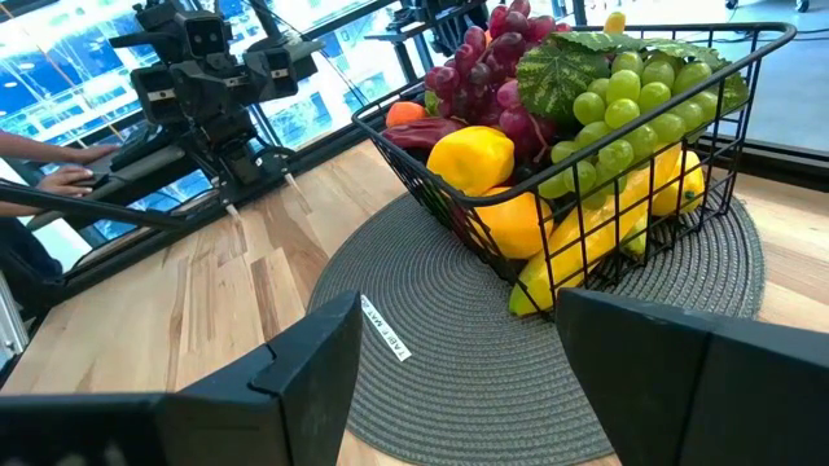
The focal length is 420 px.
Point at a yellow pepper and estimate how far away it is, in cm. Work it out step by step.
Pixel: (470, 157)
Edge pixels: (445, 136), (504, 179)
Size in the image = √((504 − 445)² + (179 − 136)²) = 73 px
True size ≈ 5.2 cm
Depth = focal length × true size ÷ size in the image = 420 × 5.2 ÷ 73 = 29.9 cm
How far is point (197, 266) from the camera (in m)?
0.574
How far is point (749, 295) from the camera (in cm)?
25.5
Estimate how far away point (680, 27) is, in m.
0.297
